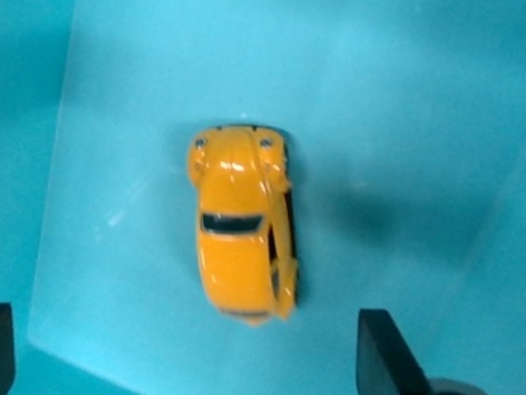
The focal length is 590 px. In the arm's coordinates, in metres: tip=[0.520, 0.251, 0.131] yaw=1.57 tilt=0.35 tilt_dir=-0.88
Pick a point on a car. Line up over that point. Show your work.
Car: at (237, 160)
Where the gripper would land: (267, 182)
Error right in the picture ≈ -0.014 m
Error up in the picture ≈ 0.009 m
Picture right, in the arm's axes = (cos(yaw), sin(yaw)) = (cos(1.57), sin(1.57)) = (0.001, 1.000)
Picture up, in the arm's axes = (-sin(yaw), cos(yaw)) = (-1.000, 0.001)
Move = error right · picture right + error up · picture up = -0.014 · (0.001, 1.000) + 0.009 · (-1.000, 0.001) = (-0.009, -0.014) m
New position = tip + move = (0.520, 0.251) + (-0.009, -0.014) = (0.511, 0.237) m
Distance to move = √((-0.009)² + (-0.014)²) = 0.017 m
Lined up before moving (within 0.02 m)? 0.017 < 0.02, so yes
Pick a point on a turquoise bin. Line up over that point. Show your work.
Turquoise bin: at (484, 106)
Where the gripper would land: (267, 182)
Error right in the picture ≈ 0.092 m
Error up in the picture ≈ 0.037 m
Picture right, in the arm's axes = (cos(yaw), sin(yaw)) = (cos(1.57), sin(1.57)) = (0.001, 1.000)
Picture up, in the arm's axes = (-sin(yaw), cos(yaw)) = (-1.000, 0.001)
Move = error right · picture right + error up · picture up = 0.092 · (0.001, 1.000) + 0.037 · (-1.000, 0.001) = (-0.037, 0.092) m
New position = tip + move = (0.520, 0.251) + (-0.037, 0.092) = (0.483, 0.343) m
Distance to move = √((-0.037)² + 0.092²) = 0.099 m
Lined up before moving (within 0.02 m)? 0.099 ≥ 0.02, so no
